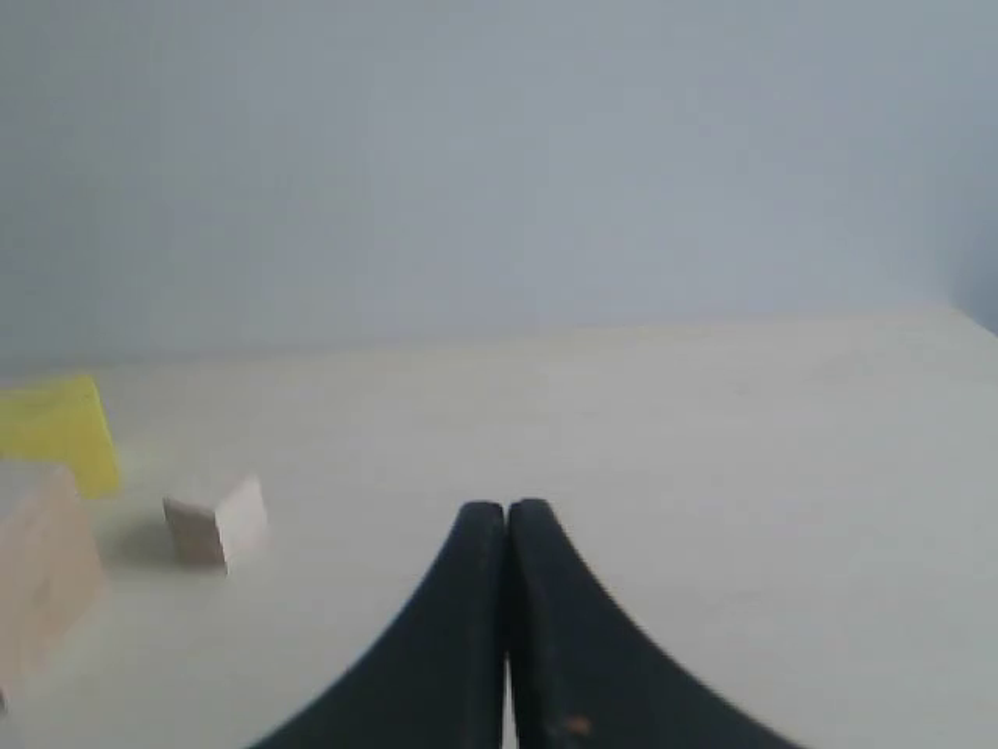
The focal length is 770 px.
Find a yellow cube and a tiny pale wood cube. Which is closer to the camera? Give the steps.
Yellow cube: pixel (53, 420), depth ≈ 50.2 cm
Tiny pale wood cube: pixel (215, 515), depth ≈ 43.7 cm
Comparison: 43.7 < 50.2
Closer: tiny pale wood cube
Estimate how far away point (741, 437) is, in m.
0.547
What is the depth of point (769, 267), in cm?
69.5
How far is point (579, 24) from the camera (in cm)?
60.2
